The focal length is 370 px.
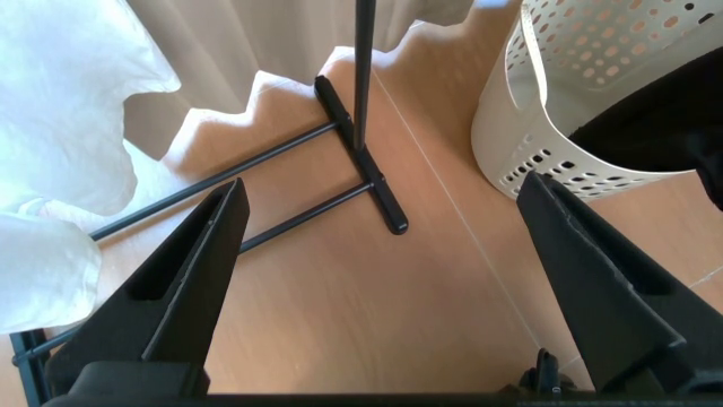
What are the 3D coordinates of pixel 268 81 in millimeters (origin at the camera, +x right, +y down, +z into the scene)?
(-217, -292, 884)

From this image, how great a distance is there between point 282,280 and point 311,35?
49.9 cm

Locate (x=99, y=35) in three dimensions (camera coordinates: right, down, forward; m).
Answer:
(-0.298, -0.194, 0.422)

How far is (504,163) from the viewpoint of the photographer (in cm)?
67.9

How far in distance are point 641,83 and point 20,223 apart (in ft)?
3.296

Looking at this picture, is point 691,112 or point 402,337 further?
point 402,337

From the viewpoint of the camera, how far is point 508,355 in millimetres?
728

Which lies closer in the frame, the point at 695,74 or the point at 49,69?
the point at 49,69

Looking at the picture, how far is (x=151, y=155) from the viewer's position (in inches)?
29.58

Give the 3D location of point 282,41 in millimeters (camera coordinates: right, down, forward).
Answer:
(-151, -323, 734)

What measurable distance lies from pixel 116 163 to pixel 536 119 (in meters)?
0.540

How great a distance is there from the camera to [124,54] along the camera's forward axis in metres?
0.459

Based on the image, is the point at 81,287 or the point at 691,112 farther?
the point at 691,112

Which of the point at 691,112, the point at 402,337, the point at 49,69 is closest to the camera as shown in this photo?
the point at 49,69

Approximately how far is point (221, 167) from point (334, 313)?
1.334 ft

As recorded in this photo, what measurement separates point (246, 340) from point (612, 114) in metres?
0.814

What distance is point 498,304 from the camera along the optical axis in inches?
29.65

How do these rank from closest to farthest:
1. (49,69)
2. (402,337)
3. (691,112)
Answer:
1. (49,69)
2. (691,112)
3. (402,337)

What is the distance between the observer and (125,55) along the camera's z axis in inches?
18.17

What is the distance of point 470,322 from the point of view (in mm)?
743

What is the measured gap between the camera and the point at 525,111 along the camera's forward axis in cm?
51.4

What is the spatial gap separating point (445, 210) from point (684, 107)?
42.4 centimetres

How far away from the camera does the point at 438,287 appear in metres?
0.761
